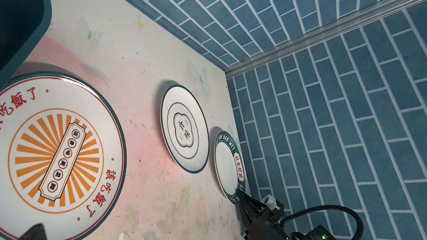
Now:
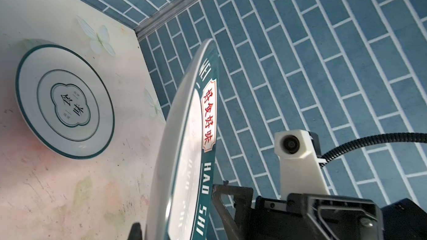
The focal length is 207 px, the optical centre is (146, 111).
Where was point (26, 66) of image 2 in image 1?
[165, 98]
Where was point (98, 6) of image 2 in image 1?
[201, 51]
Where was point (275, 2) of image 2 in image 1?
[383, 67]
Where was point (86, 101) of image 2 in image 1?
[192, 128]
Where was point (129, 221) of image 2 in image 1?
[211, 234]
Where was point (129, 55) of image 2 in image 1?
[219, 93]
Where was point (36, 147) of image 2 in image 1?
[164, 156]
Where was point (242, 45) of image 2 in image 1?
[337, 102]
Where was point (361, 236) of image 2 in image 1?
moved
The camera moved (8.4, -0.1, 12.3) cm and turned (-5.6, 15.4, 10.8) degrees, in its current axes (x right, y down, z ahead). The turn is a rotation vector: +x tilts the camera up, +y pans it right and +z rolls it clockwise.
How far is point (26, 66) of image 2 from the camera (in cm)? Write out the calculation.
Match in image 1: (165, 98)
Lens distortion: small
With the camera's turn undone = (165, 98) rotated by (5.6, -15.4, -10.8) degrees = (104, 79)
Parallax in x = 104 − 26 = 78 px
Pixels from centre = 104 − 146 = -42 px
Depth = (focal length × move right − pixels from centre × move ahead) ÷ parallax = (207 × 8.4 − (-42) × 12.3) ÷ 78 = (1738.8 − (-516.6)) ÷ 78 = 2255.4 ÷ 78 = 28.9 cm
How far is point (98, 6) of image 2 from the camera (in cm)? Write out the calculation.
Match in image 1: (201, 51)
Lens distortion: small, but non-square pixels can throw off triangulation
Estimated depth ≈ 56.7 cm
